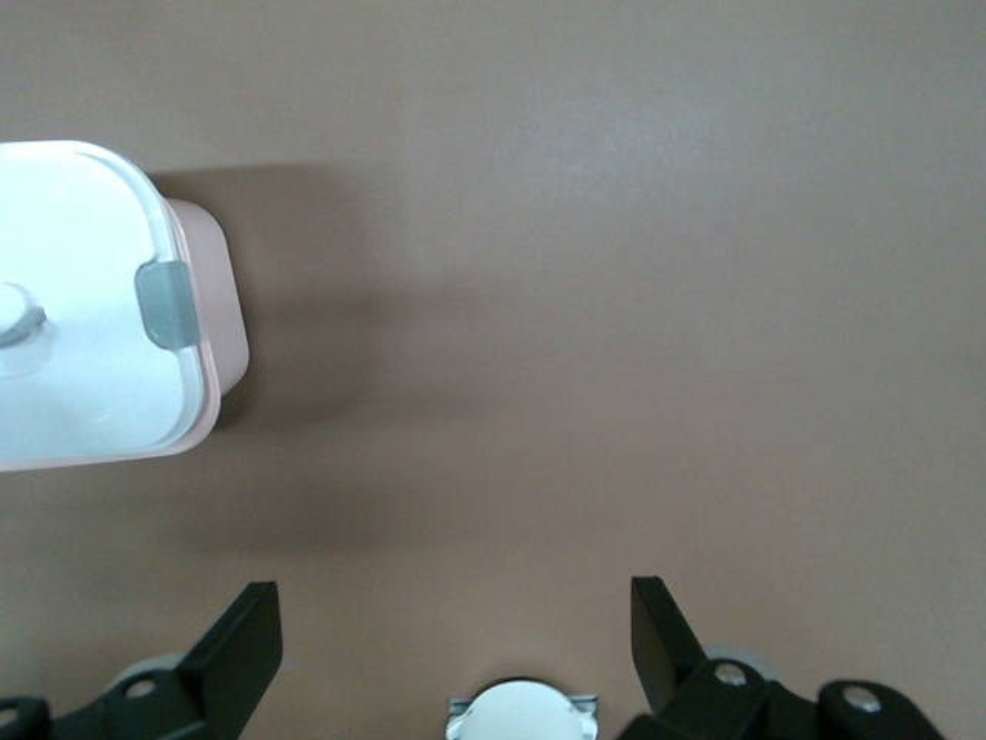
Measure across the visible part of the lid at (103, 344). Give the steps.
Physical span ≈ 24.9 cm
Edges: (103, 150), (103, 458)
Span in the image = 458 − 150 = 308 px
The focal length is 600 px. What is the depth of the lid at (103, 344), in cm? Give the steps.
Depth = focal length × physical span ÷ span in the image = 600 × 24.9 ÷ 308 = 48.5 cm
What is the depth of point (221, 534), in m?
0.692
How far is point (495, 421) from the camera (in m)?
0.647
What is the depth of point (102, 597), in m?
0.719
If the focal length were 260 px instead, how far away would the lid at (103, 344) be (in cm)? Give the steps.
Depth = focal length × physical span ÷ span in the image = 260 × 24.9 ÷ 308 = 21.0 cm
